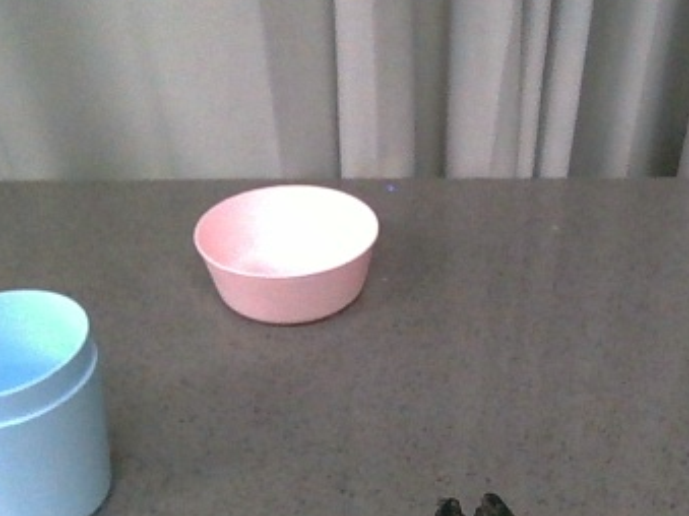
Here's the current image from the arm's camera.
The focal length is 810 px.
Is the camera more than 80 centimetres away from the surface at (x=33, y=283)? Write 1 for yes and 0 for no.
0
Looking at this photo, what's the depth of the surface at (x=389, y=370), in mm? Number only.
479
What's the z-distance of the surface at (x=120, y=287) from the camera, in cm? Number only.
57.1
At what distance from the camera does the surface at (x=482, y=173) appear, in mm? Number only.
700
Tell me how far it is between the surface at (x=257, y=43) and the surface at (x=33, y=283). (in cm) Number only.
25.1
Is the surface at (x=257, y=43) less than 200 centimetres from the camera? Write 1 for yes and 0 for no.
1
